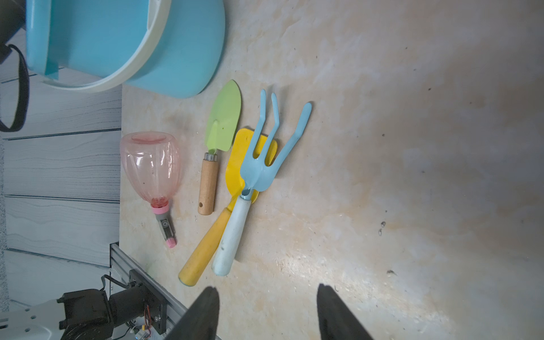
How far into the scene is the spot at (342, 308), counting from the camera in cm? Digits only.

7.5

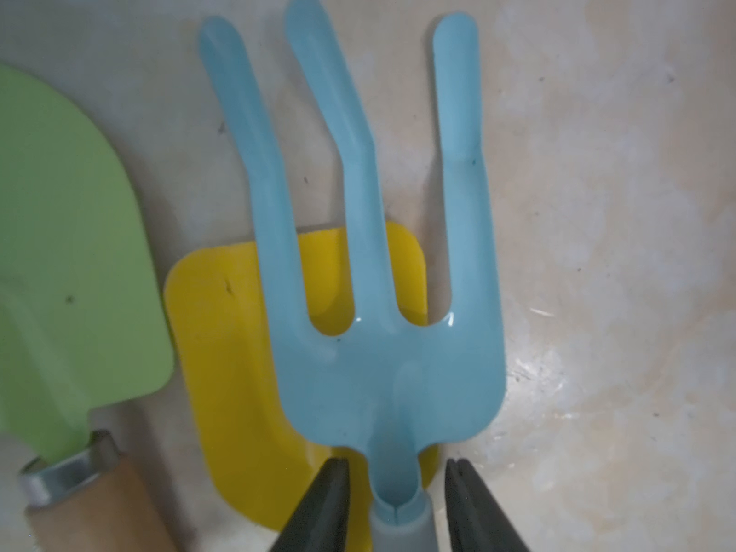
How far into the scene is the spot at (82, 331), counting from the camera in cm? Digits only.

8.7

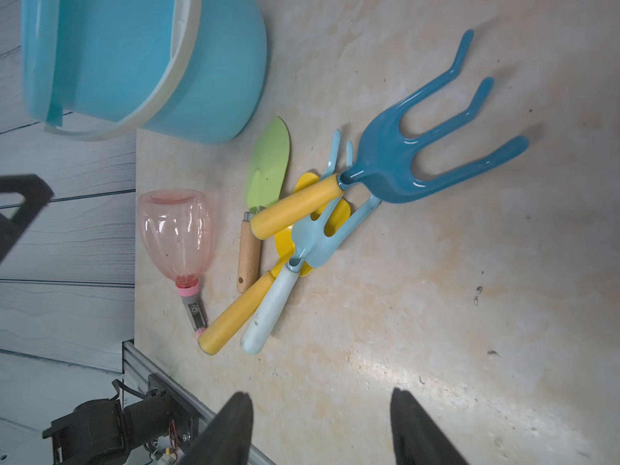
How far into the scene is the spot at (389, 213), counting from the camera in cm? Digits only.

19.9

